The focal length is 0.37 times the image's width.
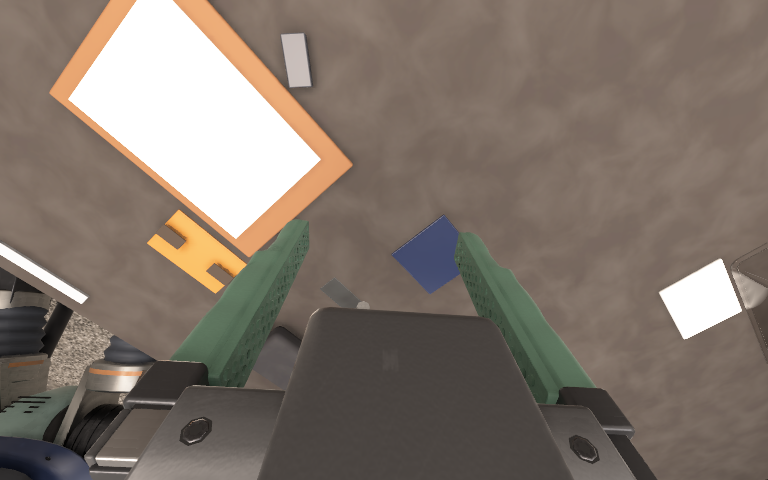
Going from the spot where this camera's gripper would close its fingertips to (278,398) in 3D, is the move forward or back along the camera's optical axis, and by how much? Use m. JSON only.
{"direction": "back", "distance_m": 0.111}

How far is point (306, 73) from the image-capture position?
0.262 metres

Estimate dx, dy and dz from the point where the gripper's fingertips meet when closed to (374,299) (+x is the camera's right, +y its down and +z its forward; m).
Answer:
(-0.011, 0.074, 0.210)

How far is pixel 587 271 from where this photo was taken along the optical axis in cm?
37.0

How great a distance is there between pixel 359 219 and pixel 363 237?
2.2 centimetres

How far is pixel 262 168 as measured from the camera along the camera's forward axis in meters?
0.298

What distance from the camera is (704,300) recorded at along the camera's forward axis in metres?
0.390

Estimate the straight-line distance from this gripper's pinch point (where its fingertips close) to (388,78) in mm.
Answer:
179

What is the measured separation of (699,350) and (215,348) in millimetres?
622

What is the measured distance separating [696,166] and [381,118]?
13.05 inches

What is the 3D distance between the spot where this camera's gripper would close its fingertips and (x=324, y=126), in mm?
171

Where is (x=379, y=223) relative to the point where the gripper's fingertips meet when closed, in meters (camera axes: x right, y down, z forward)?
(-0.005, -0.018, 0.166)

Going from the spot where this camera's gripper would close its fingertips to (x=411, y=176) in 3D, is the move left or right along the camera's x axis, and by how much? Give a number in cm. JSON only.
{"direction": "right", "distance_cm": 2.8}

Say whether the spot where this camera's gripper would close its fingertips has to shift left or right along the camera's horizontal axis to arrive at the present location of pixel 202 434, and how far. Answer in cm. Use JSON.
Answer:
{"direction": "left", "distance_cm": 3.0}

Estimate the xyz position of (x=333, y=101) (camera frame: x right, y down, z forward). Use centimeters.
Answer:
(-4.6, -12.7, 28.0)

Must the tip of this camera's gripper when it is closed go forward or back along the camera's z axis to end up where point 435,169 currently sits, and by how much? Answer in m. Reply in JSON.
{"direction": "forward", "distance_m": 0.142}

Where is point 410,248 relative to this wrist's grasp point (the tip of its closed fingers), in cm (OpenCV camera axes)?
(3.0, 1.0, 17.7)

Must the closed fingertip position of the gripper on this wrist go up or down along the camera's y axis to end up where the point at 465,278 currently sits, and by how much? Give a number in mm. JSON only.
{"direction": "down", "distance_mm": 19}

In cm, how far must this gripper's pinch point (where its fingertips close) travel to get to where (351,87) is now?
17.7

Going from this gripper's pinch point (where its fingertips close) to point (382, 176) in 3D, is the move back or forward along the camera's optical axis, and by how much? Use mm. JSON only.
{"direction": "forward", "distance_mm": 143}
